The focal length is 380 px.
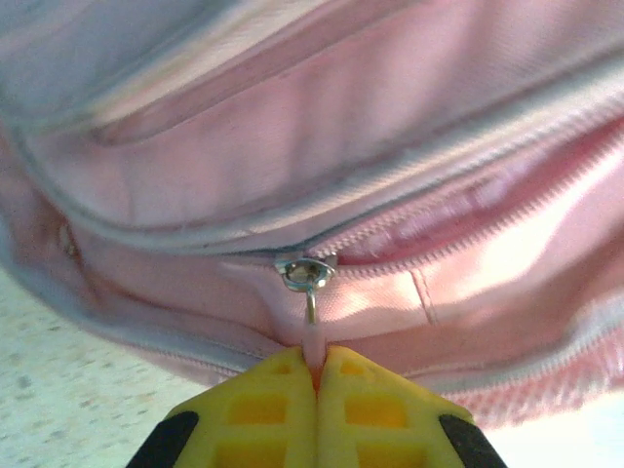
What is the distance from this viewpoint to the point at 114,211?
0.13 metres

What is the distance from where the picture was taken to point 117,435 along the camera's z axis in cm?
17.1

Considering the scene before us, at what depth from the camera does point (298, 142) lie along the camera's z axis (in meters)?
0.11

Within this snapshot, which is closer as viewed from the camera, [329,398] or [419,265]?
[329,398]

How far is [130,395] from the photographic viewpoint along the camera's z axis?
17.3 cm

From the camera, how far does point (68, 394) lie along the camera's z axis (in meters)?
0.17

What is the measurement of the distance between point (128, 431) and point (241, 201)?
0.431 ft

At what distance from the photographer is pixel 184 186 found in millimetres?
119

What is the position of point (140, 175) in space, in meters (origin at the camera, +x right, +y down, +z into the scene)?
(-0.056, -0.019, 0.123)

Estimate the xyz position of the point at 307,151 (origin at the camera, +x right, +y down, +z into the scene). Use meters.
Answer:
(-0.001, -0.023, 0.108)

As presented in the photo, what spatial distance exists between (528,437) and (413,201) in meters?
0.15

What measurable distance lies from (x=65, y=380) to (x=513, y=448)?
211 millimetres

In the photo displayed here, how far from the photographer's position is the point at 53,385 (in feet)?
0.56

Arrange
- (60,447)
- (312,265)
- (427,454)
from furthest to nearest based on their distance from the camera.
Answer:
(60,447) > (312,265) > (427,454)

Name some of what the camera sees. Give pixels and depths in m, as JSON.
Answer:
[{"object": "metal zipper slider", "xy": [305, 273], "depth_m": 0.108}]

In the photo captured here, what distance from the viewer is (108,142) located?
0.13 m

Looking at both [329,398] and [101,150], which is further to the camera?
[101,150]
